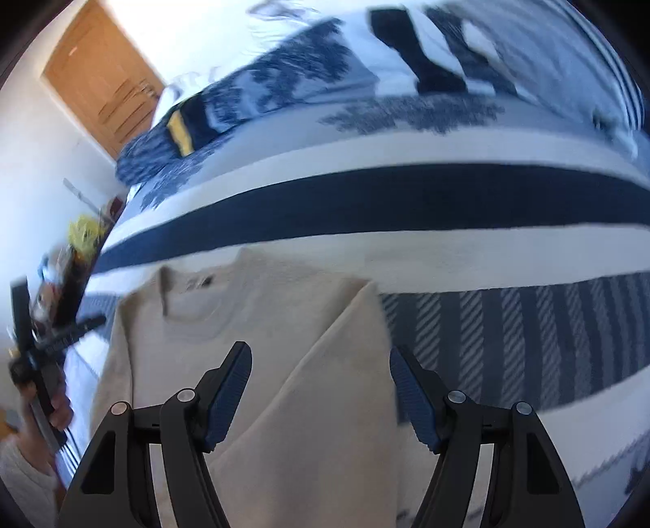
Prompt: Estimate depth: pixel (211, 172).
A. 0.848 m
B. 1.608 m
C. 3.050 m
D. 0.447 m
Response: D

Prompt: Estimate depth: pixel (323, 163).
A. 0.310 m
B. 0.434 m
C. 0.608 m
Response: A

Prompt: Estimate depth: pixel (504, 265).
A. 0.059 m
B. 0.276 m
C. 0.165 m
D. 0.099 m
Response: C

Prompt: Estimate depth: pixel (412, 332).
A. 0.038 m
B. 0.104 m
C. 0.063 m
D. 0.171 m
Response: D

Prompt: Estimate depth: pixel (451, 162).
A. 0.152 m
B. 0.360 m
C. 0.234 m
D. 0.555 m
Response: C

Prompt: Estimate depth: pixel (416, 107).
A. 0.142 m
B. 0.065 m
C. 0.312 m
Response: C

